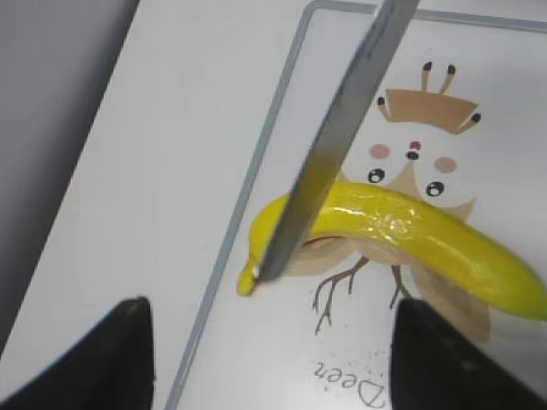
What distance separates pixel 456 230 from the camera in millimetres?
334

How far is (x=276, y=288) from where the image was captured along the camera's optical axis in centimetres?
37.3

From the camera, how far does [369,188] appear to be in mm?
361

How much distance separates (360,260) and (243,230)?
0.078 meters

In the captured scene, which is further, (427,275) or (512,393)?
(427,275)

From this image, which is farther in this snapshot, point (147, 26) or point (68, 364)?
point (147, 26)

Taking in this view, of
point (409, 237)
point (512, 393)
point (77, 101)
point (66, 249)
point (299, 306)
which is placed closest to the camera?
point (512, 393)

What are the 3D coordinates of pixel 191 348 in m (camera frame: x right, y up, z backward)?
(-0.052, -0.090, -0.380)

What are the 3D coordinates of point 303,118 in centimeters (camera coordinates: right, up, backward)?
(2.0, 5.6, -39.0)

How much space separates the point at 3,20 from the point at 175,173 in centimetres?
15.7

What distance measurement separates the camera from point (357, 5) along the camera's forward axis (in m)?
0.399

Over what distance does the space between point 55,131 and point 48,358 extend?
17.3 cm

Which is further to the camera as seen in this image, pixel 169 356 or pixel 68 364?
pixel 169 356

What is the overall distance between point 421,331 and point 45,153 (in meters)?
0.419

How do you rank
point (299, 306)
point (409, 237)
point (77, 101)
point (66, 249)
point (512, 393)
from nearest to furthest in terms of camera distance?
point (512, 393)
point (409, 237)
point (299, 306)
point (66, 249)
point (77, 101)

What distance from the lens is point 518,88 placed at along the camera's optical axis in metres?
0.360

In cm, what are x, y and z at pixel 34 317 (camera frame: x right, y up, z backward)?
(-16.6, -7.8, -41.8)

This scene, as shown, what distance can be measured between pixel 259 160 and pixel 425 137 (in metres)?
0.106

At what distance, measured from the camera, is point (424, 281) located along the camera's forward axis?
0.351 m

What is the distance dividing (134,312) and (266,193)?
28.2cm

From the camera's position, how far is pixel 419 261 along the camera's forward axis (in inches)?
13.91

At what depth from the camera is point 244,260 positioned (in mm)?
383

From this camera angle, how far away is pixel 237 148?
0.401m
